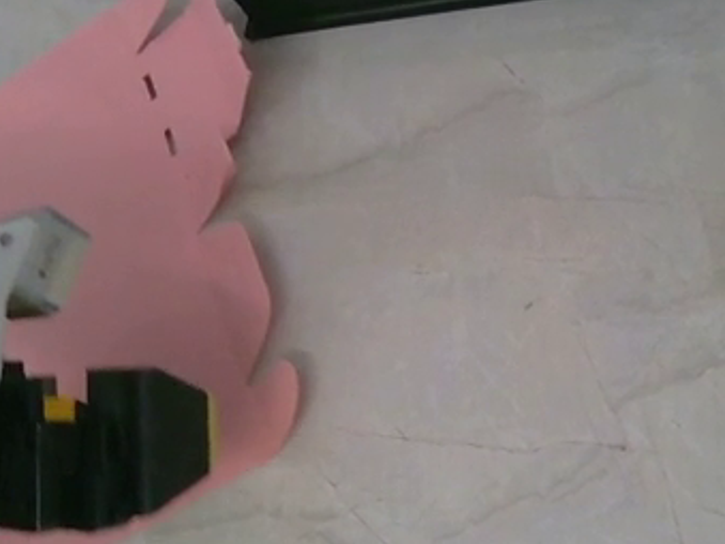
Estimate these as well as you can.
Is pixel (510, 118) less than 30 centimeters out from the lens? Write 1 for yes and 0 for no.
0
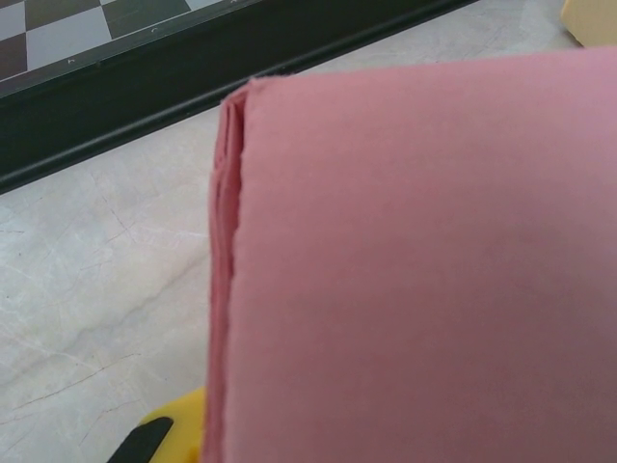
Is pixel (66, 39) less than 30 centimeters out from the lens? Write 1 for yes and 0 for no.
1
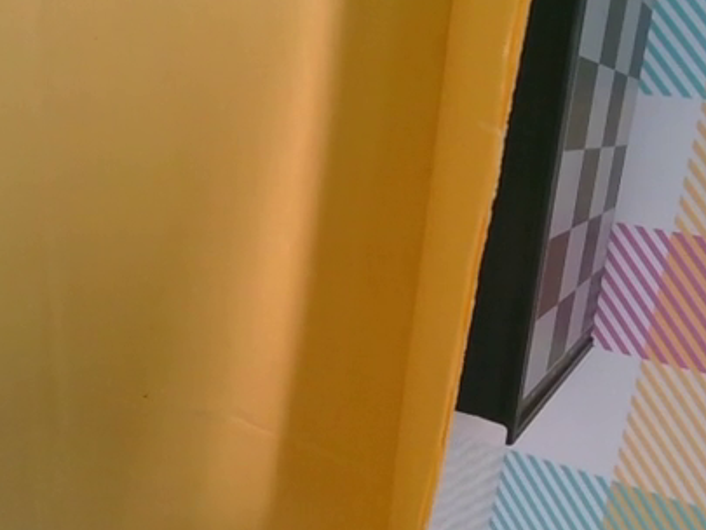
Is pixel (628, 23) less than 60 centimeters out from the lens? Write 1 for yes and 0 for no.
1
